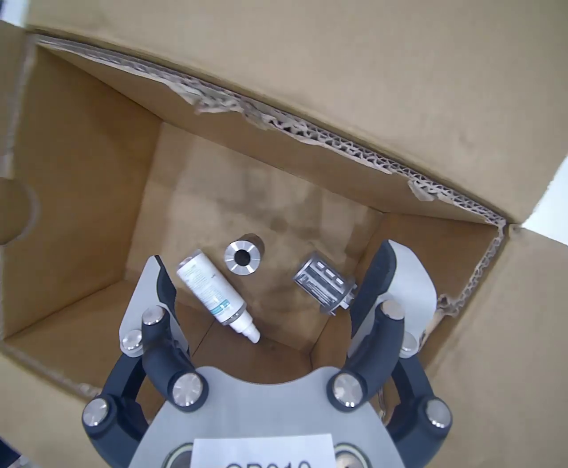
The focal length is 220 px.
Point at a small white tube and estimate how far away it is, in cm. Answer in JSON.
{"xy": [200, 275], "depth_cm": 25.5}
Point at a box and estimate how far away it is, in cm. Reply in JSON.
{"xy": [121, 185], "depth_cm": 23.6}
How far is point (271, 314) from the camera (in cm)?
29.8
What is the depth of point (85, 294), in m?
0.247
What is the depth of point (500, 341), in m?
0.115
